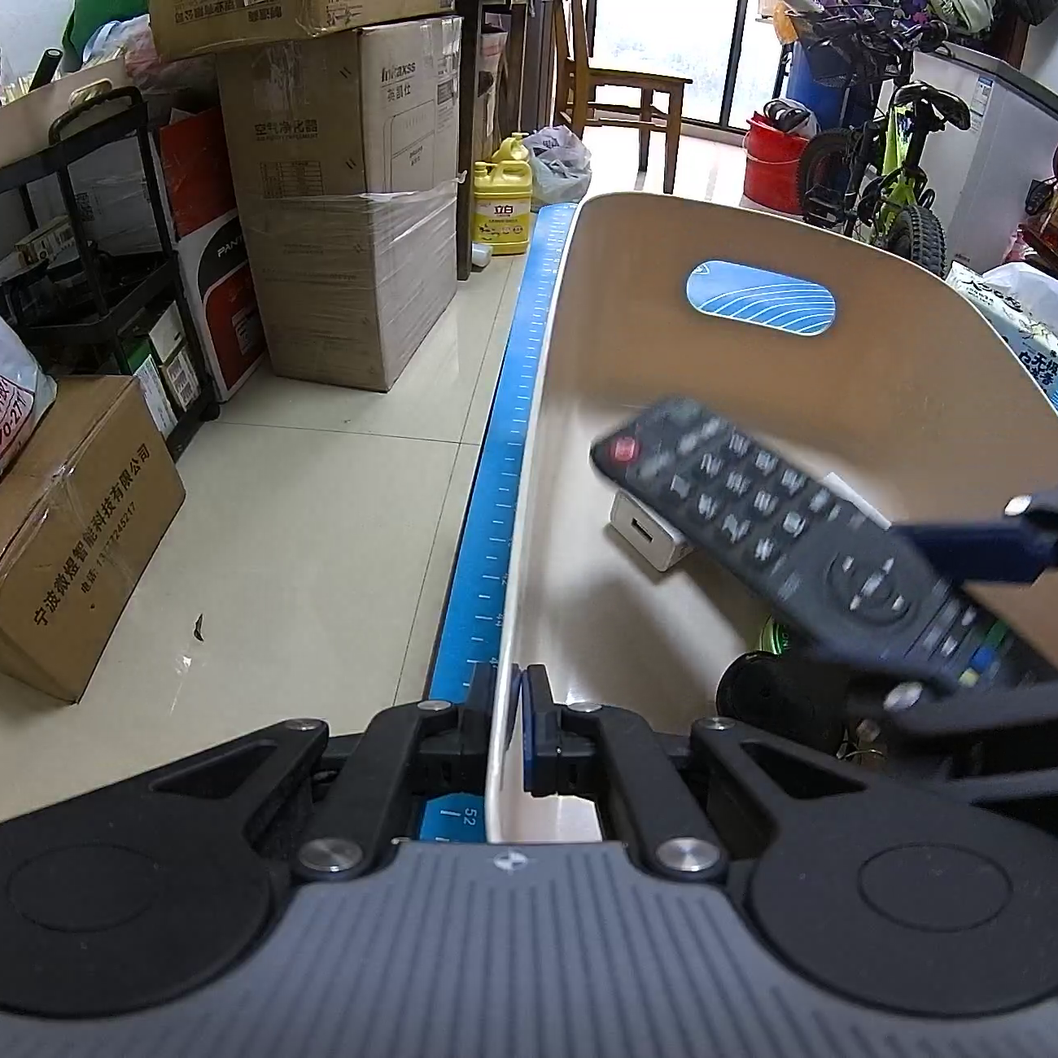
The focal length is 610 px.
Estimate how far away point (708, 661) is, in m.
0.223
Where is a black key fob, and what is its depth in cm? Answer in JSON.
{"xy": [764, 697], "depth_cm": 17.8}
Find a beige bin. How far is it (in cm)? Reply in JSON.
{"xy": [919, 343], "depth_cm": 24.4}
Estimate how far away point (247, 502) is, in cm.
86.1
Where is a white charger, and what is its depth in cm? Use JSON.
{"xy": [646, 534], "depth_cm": 24.3}
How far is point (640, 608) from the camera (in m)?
0.237
